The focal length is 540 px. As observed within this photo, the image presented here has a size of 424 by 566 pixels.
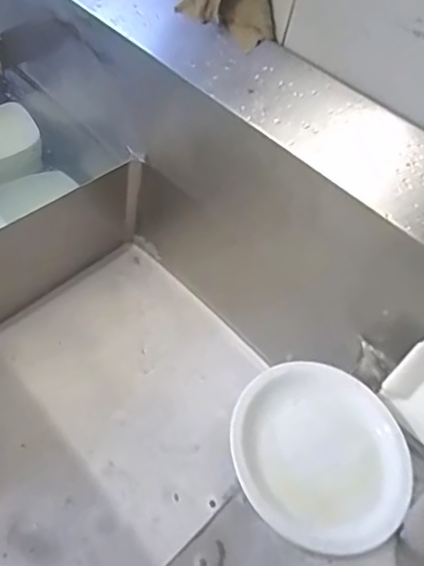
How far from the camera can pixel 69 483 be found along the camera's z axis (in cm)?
77.5

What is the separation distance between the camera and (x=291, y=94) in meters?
0.64

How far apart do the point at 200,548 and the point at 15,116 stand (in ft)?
2.70

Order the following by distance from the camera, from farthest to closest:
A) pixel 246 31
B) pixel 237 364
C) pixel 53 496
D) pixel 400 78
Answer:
pixel 237 364, pixel 53 496, pixel 246 31, pixel 400 78

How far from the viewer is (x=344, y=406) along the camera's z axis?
627 mm

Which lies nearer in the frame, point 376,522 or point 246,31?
point 376,522

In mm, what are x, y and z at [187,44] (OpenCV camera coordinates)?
(-33, -326, 695)

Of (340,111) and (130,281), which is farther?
(130,281)

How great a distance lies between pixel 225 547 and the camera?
1.863ft

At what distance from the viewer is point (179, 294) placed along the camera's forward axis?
98.9 cm

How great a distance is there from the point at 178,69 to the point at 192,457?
0.54 metres

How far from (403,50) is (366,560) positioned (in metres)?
0.51

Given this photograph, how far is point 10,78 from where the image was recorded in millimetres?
1013

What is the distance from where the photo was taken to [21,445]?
30.88 inches

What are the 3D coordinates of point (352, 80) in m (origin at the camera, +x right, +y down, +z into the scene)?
(0.158, -0.232, 0.601)

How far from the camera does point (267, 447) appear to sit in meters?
0.60

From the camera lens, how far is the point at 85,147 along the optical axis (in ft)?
3.05

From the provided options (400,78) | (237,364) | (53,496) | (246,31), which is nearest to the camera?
(400,78)

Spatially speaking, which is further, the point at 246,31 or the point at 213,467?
the point at 213,467

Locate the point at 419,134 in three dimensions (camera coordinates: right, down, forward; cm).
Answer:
(22.2, -16.3, 58.4)

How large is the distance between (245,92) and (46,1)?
0.55 metres

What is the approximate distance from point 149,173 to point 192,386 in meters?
0.38

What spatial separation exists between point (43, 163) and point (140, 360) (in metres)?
0.40
